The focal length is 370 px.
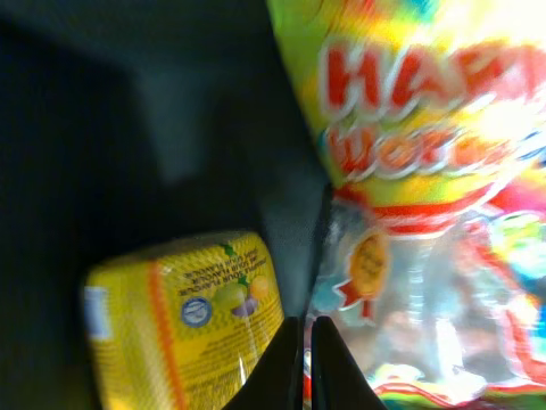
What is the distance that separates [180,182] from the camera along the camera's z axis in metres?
0.150

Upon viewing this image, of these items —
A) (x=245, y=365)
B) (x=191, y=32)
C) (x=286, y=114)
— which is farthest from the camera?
(x=286, y=114)

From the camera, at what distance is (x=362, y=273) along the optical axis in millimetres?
119

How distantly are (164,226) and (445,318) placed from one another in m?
0.109

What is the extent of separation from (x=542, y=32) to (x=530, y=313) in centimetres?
9.2

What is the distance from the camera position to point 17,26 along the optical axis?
0.104 m

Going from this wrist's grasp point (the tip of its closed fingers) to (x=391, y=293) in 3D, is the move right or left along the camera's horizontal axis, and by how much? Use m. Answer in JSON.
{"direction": "right", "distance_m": 0.030}

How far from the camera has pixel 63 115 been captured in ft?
0.411

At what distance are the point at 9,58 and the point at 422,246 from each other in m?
0.129

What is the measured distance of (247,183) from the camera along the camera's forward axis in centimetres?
15.1

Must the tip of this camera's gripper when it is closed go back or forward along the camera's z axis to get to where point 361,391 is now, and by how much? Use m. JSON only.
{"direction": "back", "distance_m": 0.037}

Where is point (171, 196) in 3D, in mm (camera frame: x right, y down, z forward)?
(-40, -3, 150)

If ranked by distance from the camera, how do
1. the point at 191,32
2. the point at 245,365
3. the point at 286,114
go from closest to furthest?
the point at 245,365 < the point at 191,32 < the point at 286,114

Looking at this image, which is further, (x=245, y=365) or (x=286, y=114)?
(x=286, y=114)

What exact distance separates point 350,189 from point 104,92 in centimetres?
10.0

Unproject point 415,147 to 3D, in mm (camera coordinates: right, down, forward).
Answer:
(42, -17, 106)

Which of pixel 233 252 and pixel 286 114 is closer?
pixel 233 252

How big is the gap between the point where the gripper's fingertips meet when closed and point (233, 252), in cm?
3.1

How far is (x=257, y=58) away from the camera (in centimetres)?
14.5

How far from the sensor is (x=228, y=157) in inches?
5.93

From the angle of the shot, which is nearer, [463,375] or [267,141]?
[463,375]

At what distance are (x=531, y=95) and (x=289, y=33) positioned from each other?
0.077 m

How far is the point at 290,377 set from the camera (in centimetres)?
6.4

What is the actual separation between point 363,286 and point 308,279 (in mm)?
37

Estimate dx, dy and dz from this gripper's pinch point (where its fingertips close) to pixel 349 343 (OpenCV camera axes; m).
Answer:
(0.018, 0.012, 0.025)

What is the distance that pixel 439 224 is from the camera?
10.7cm

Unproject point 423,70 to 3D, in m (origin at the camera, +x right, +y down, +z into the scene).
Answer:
(0.045, -0.040, 0.106)
